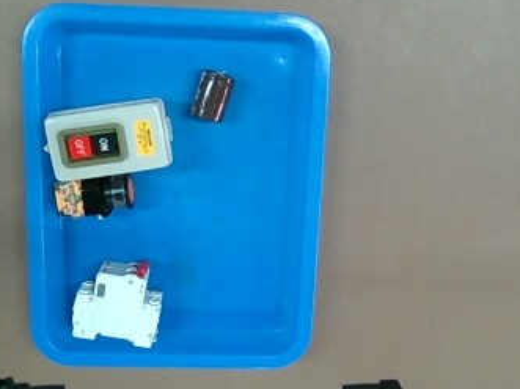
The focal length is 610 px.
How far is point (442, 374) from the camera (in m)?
0.63
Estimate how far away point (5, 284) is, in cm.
58.7
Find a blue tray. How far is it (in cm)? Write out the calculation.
Pixel: (225, 221)
Opposite edges: (172, 365), (177, 9)
Size in pixels = √((177 - 172)² + (365 - 9)²) = 356 px
Physical size ≈ 33.0 cm
Distance from the camera = focal length × physical size / size in pixels = 610 × 33.0 / 356 = 56.5 cm
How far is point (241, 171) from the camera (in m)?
0.57
